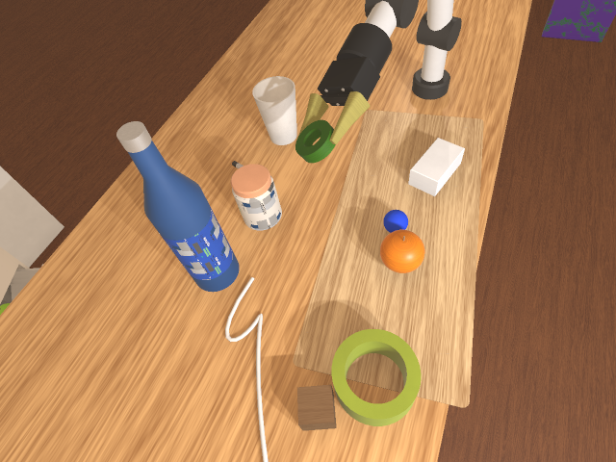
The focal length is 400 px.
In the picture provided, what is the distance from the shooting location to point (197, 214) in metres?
0.51

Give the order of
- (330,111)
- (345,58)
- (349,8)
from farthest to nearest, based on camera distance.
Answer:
(349,8) → (330,111) → (345,58)

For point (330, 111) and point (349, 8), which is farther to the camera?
point (349, 8)

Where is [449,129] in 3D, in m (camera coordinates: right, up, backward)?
(0.278, 0.200, -0.789)

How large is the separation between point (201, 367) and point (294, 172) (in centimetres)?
38.7

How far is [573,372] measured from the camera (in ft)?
4.12

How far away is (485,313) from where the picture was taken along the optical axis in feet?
4.58

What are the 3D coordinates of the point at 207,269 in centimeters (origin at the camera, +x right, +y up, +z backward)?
(-14.7, -5.6, -58.6)

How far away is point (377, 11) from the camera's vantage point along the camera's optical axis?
59.7 cm

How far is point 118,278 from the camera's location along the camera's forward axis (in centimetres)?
67.9

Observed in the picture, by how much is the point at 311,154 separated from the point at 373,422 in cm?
35.3

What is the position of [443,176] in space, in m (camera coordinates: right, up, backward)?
(0.228, 0.092, -0.676)

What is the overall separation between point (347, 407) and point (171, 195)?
12.93 inches

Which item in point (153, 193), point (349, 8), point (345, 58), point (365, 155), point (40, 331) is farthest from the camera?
point (349, 8)

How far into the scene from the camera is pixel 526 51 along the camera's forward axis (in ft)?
7.25

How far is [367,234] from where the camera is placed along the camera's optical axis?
67.0cm

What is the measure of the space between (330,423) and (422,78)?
27.09 inches

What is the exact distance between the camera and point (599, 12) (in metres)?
2.07

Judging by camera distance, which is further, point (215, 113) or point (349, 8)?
point (349, 8)

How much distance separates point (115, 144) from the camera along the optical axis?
2157 mm

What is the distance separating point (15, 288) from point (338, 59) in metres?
1.41

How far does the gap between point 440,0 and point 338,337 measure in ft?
1.92

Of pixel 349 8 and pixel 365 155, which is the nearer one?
pixel 365 155
